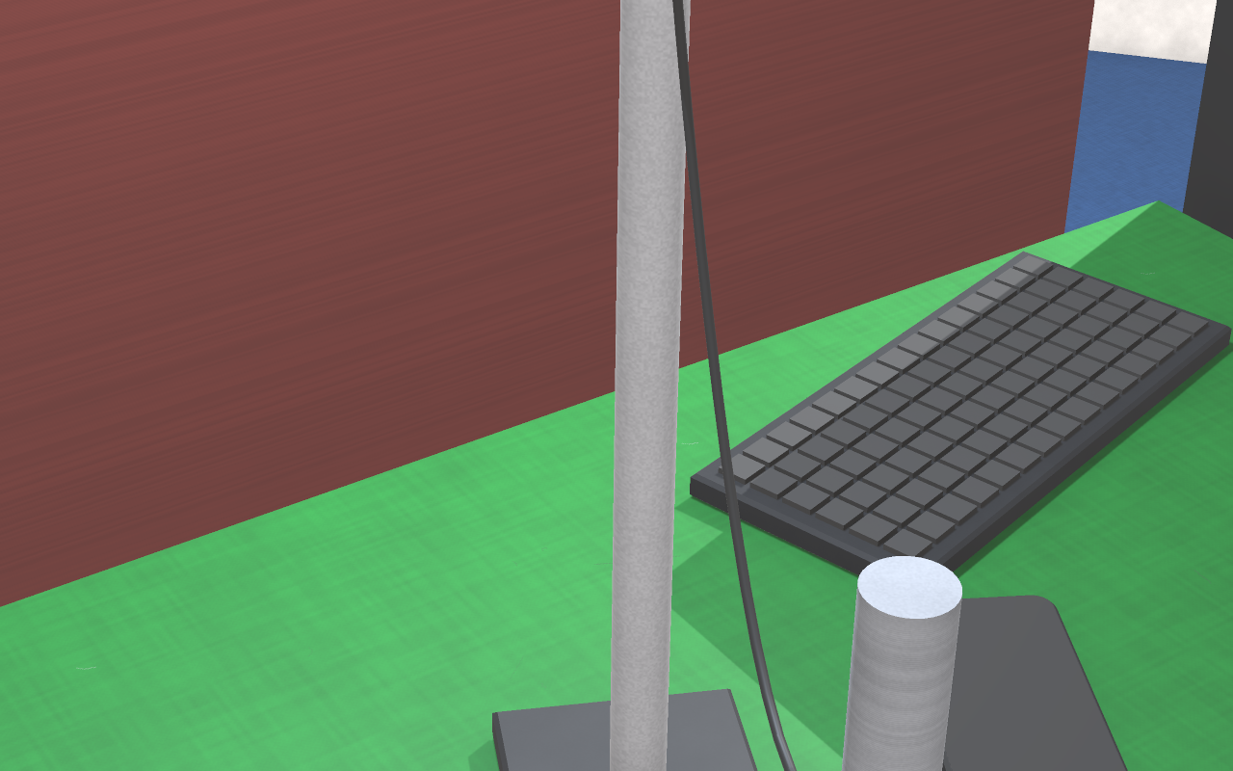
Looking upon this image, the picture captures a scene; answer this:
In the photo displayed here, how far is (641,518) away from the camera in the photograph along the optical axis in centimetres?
80.7

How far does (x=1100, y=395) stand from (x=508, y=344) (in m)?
0.316

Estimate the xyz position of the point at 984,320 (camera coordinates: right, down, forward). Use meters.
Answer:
(0.196, -0.035, 1.203)

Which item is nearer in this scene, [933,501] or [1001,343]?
[933,501]

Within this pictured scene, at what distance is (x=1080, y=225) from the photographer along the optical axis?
3.107m

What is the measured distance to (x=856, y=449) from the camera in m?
1.097

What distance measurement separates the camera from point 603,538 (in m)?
1.060

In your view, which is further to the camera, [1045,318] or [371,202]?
[1045,318]

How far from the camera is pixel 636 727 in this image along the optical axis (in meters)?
0.858

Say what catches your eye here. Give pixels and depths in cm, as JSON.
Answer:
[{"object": "keyboard", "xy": [963, 417], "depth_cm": 112.1}]

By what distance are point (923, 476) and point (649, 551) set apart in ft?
0.966

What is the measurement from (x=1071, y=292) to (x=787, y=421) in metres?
0.207

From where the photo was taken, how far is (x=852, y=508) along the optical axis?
105.3 cm

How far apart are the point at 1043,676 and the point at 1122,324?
29.7 centimetres

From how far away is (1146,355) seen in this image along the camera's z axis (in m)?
1.175

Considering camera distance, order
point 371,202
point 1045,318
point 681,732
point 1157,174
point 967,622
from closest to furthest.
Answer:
point 681,732 < point 967,622 < point 371,202 < point 1045,318 < point 1157,174

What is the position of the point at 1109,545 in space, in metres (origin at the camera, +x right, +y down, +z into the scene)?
(0.231, 0.075, 1.060)

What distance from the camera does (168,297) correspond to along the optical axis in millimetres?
1087
